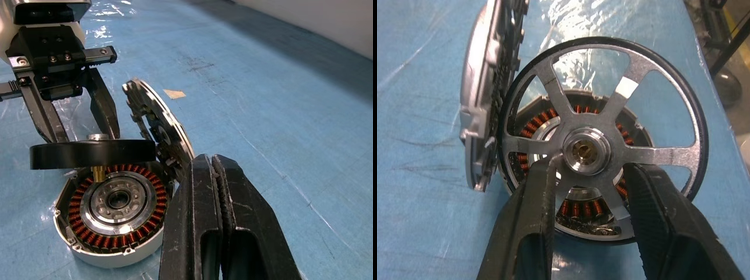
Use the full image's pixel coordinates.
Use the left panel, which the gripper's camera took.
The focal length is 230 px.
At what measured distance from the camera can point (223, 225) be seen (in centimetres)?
6.4

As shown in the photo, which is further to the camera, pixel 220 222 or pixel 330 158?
pixel 330 158

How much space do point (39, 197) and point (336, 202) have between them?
297mm

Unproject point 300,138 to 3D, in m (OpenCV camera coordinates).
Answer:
(0.157, -0.003, 0.305)

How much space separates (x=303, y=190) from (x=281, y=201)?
31mm

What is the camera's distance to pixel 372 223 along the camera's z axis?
0.23 meters

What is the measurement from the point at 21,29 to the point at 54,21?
0.02m

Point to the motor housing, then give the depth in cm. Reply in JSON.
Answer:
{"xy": [116, 204], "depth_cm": 18.1}

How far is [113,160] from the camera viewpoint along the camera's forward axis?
134 millimetres

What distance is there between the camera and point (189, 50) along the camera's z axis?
467mm

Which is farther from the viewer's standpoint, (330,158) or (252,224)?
(330,158)

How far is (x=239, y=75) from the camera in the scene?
1.361ft

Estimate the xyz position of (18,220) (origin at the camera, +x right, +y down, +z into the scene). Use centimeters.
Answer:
(-14.2, 6.9, 19.6)

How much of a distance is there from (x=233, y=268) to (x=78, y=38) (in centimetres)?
19.6

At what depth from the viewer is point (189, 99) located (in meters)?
0.34

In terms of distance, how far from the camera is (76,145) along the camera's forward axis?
0.13 meters

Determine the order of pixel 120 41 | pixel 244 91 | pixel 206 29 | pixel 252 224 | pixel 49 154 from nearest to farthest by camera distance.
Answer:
pixel 252 224, pixel 49 154, pixel 244 91, pixel 120 41, pixel 206 29

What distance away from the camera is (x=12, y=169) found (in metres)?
0.23

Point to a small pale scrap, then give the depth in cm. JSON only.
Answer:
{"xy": [174, 93], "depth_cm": 35.3}
